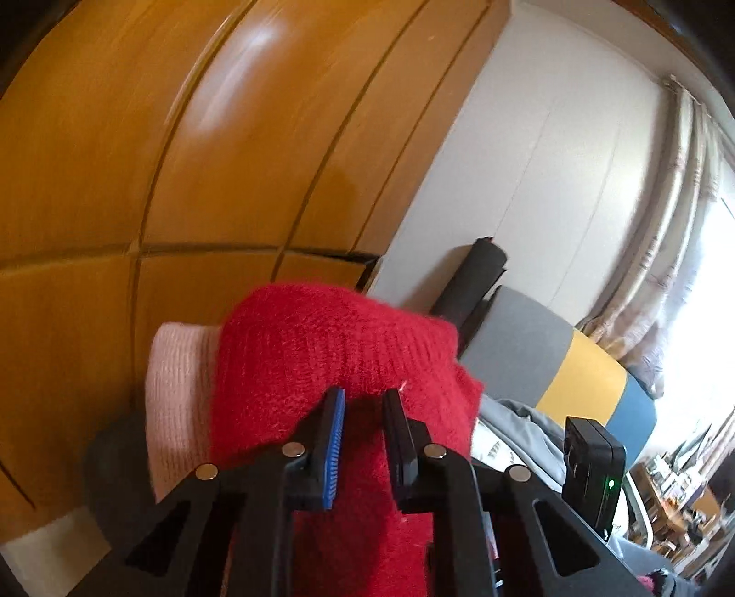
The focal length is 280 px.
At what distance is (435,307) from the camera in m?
1.23

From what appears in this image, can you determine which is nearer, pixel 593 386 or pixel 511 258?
pixel 593 386

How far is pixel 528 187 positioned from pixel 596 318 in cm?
72.0

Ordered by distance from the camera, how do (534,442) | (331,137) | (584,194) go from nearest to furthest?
(331,137) → (534,442) → (584,194)

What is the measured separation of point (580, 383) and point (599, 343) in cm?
27.5

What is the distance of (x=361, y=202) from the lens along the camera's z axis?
0.94 meters

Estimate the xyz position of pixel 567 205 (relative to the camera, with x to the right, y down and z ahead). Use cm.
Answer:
(99.9, -55.9, 101.3)

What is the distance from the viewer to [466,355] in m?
1.10

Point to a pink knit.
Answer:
(177, 391)

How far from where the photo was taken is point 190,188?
39.6 centimetres

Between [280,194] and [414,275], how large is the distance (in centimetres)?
93.5

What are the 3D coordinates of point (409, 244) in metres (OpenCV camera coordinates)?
(0.250, -0.389, 1.397)

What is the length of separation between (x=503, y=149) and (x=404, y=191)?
578 millimetres

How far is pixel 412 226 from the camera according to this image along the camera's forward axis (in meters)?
1.37

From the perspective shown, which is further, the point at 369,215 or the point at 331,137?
the point at 369,215

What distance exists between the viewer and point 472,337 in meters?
1.10

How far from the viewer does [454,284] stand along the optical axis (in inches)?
47.09

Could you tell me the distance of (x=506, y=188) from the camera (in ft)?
3.73
